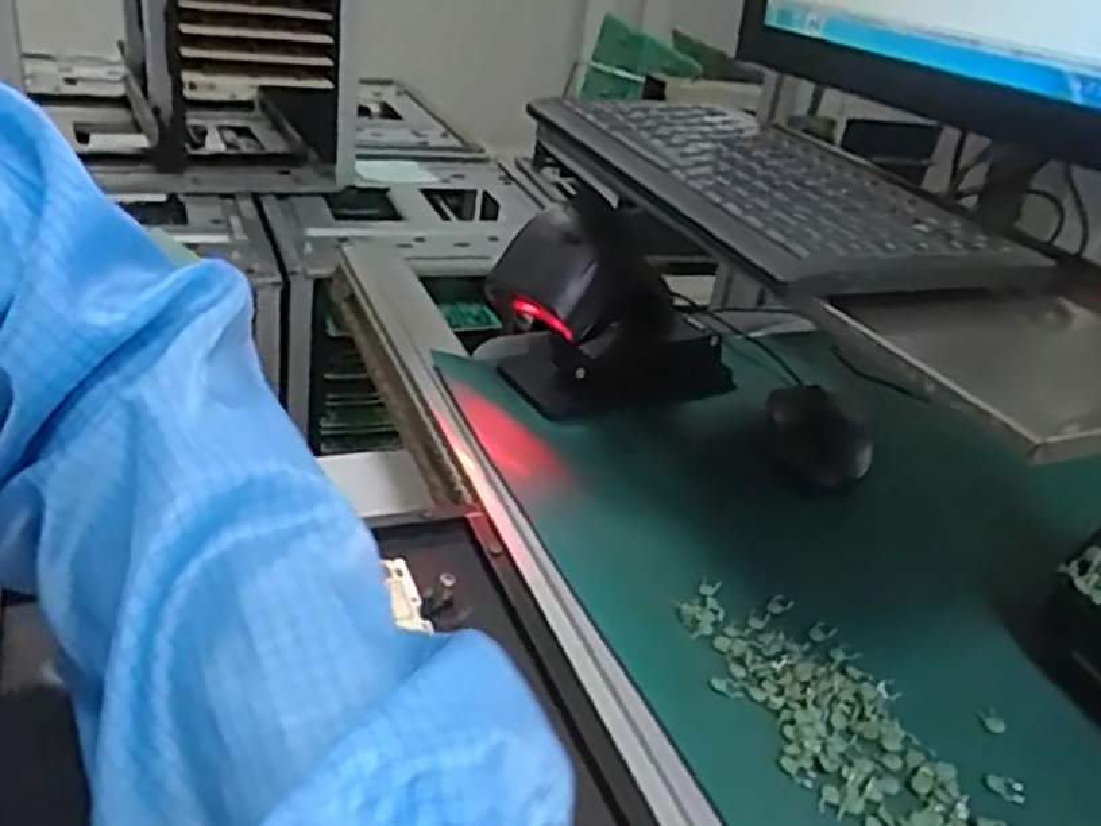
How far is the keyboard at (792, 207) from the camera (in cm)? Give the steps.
Endpoints: (531, 106), (1052, 274)
Real span ≈ 29.6 cm
Span in the image = √((1052 - 531)² + (274 - 106)²) = 547 px
Focal length ≈ 960 px
Distance from the camera = focal length × real span / span in the image = 960 × 29.6 / 547 = 51.9 cm
